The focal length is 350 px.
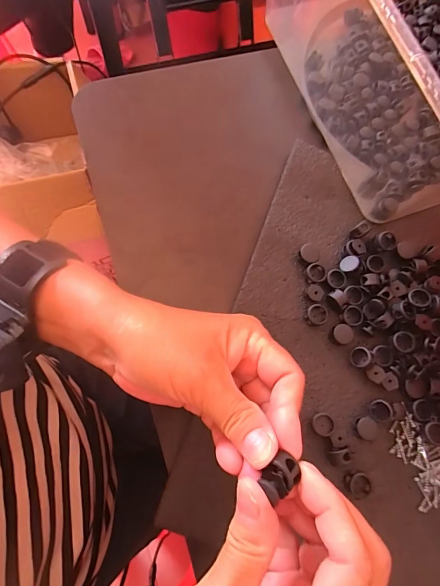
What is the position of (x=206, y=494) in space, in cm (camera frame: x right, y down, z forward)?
(-1.0, 14.2, 24.6)

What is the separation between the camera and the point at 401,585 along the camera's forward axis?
0.786 ft

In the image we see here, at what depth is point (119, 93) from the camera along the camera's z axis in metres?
0.342

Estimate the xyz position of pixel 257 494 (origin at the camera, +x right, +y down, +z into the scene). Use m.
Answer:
(0.017, 0.089, 0.155)

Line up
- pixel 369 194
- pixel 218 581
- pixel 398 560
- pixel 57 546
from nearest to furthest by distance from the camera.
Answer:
pixel 218 581 < pixel 398 560 < pixel 57 546 < pixel 369 194

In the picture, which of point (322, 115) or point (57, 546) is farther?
point (322, 115)

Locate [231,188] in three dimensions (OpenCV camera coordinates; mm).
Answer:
(10, -97, 323)

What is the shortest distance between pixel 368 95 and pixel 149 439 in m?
0.446

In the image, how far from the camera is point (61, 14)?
76.2 centimetres

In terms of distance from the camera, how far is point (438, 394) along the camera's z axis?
0.885 feet

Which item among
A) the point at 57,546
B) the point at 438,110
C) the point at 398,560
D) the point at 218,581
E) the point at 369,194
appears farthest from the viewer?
the point at 369,194

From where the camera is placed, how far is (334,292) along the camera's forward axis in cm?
28.4

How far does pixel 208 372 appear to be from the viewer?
0.596 ft

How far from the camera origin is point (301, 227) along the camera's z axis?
310 millimetres

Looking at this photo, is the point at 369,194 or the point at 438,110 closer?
the point at 438,110

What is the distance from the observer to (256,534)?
0.501 ft

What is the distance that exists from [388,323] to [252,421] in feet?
0.535

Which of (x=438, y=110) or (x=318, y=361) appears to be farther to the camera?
(x=318, y=361)

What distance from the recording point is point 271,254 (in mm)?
298

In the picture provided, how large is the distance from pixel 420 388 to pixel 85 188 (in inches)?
18.60

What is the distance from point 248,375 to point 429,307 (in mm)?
176

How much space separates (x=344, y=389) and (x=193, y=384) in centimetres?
15.5

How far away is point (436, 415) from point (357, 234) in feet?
0.513
